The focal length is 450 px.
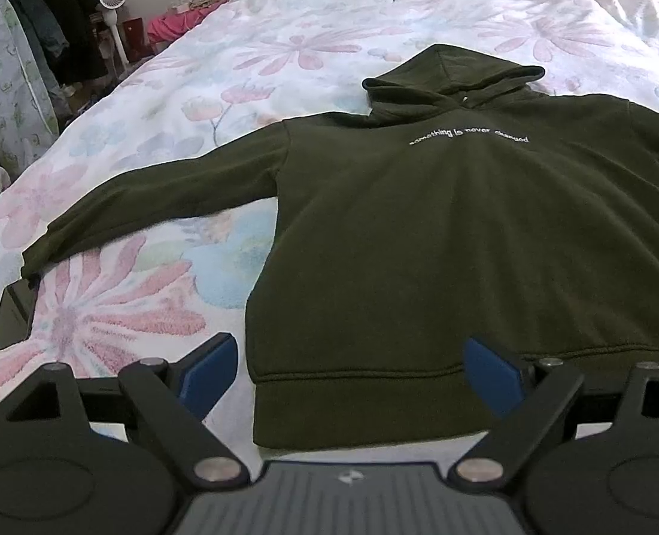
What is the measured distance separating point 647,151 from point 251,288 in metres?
0.564

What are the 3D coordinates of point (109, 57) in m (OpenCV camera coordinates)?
(-1.356, -1.241, 2.245)

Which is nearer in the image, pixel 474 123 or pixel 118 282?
pixel 118 282

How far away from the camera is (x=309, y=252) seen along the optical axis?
444 millimetres

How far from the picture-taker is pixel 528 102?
64.5 centimetres

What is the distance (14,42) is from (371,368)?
213.8 cm

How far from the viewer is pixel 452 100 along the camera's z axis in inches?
26.55

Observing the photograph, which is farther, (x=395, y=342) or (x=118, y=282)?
(x=118, y=282)

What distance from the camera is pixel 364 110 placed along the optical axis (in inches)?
28.72

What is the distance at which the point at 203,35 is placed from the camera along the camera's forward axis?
1373mm

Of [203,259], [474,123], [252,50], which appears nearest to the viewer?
[203,259]

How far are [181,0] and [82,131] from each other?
1.955 m

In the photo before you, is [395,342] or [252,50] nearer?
[395,342]

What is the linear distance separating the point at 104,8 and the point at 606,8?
249.9cm

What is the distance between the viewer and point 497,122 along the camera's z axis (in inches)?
24.85

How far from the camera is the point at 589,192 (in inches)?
17.80

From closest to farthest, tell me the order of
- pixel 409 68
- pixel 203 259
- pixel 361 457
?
pixel 361 457
pixel 203 259
pixel 409 68

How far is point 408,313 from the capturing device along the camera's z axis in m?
0.383

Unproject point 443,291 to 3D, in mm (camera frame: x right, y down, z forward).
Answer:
(103, 23, 394)

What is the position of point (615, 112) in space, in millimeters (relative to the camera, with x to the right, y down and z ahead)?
(449, -236, 564)

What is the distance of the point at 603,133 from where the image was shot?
0.554m

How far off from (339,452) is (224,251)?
0.280 metres

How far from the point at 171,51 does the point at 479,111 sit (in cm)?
109.8
